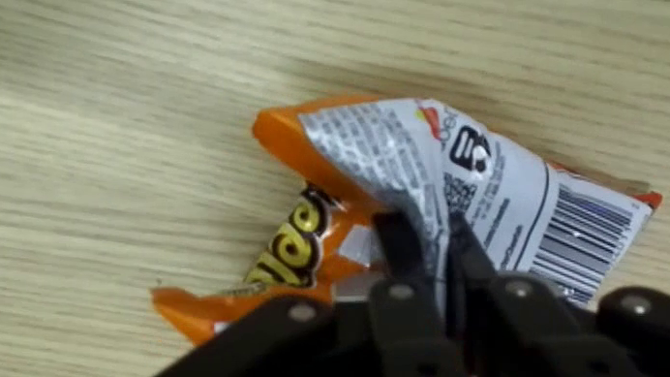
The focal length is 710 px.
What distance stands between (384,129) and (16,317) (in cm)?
14.1

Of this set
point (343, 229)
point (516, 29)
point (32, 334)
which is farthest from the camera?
point (32, 334)

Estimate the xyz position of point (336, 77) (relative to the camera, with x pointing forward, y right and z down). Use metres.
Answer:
(0.207, 0.000, -0.032)

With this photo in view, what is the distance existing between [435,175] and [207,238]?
84 millimetres

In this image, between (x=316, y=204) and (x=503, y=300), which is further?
(x=316, y=204)

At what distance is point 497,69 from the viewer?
0.207 meters

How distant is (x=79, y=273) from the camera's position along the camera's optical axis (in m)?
0.223

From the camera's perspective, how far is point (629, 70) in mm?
207

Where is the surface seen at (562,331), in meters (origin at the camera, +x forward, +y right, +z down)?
(0.117, 0.036, 0.023)

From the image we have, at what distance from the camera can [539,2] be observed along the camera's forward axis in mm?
202

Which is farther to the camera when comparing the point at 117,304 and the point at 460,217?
the point at 117,304

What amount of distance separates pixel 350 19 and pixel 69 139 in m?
0.092

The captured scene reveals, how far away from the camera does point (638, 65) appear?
207mm

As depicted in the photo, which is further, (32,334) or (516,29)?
(32,334)

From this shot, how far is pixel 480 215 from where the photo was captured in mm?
182

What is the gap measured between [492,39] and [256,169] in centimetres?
7.8

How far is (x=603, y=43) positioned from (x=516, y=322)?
0.115 metres

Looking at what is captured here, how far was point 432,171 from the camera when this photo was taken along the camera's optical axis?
0.168m

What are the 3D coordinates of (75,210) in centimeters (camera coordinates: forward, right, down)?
(21.7, -8.1, 0.7)

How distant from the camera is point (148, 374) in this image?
232 mm

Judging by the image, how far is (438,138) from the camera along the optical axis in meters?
0.176

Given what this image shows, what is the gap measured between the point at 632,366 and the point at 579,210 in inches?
3.52

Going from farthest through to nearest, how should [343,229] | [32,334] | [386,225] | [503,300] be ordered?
1. [32,334]
2. [343,229]
3. [386,225]
4. [503,300]
